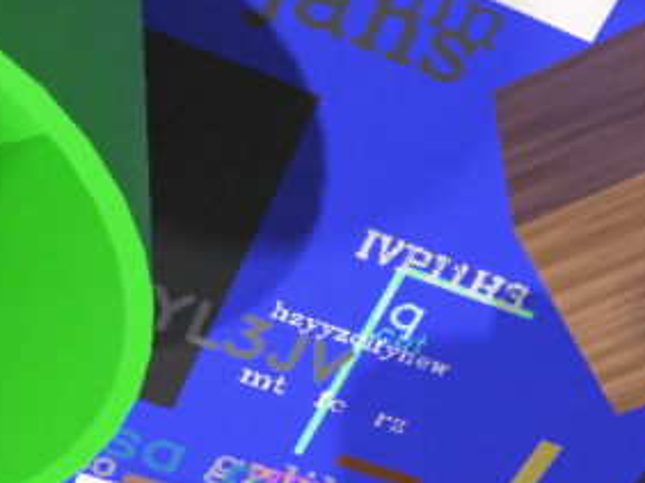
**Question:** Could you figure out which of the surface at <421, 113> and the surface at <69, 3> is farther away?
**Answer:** The surface at <421, 113> is the more distant one.

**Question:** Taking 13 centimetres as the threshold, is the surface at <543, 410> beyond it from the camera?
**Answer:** yes

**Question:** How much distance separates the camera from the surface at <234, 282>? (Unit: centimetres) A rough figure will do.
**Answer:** I'd say 23 centimetres.

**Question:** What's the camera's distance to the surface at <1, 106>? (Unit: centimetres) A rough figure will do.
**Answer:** 21 centimetres.

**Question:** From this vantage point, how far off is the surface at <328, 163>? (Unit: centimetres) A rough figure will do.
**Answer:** It's roughly 22 centimetres from the lens.

